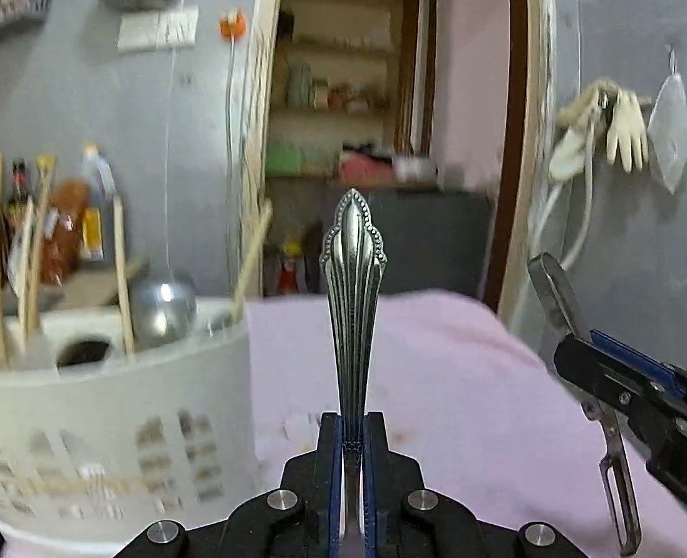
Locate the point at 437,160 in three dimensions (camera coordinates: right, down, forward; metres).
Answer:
(0.471, -0.613, 1.854)

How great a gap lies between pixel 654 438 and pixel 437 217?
1.265m

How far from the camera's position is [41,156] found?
0.621 metres

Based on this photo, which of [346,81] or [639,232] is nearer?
[639,232]

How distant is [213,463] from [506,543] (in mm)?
141

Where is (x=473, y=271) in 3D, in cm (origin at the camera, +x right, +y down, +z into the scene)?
(49.6, -3.6, 141.2)

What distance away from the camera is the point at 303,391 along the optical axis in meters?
0.335

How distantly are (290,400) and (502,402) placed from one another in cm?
20.0

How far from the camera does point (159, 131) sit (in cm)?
69.4

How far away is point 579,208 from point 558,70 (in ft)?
1.303

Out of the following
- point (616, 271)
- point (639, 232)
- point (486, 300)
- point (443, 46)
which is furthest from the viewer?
point (443, 46)

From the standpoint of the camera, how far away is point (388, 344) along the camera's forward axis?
433 mm

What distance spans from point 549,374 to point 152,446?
15.77 inches

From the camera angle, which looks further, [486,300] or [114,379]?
[486,300]

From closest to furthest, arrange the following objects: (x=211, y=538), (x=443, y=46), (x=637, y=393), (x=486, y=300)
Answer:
1. (x=211, y=538)
2. (x=637, y=393)
3. (x=486, y=300)
4. (x=443, y=46)

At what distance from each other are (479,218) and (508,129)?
0.426 metres

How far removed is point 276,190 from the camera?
2.082m

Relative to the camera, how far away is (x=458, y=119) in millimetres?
1614

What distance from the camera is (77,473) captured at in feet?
0.405

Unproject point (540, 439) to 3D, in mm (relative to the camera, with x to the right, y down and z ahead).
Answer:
(169, 133, 277)

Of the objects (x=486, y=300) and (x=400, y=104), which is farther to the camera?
(x=400, y=104)

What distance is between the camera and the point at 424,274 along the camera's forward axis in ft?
4.430

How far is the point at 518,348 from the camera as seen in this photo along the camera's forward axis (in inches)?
16.57
